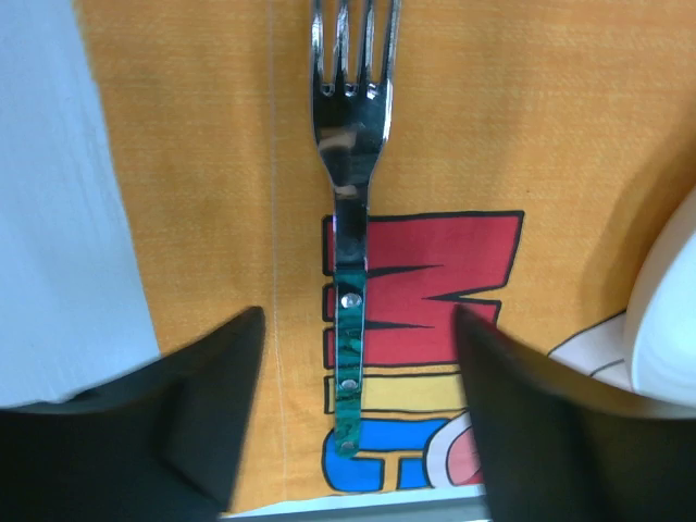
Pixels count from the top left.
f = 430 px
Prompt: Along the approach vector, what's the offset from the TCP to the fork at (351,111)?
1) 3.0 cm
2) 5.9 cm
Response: 1

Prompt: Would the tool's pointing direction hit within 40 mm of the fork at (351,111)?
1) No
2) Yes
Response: 1

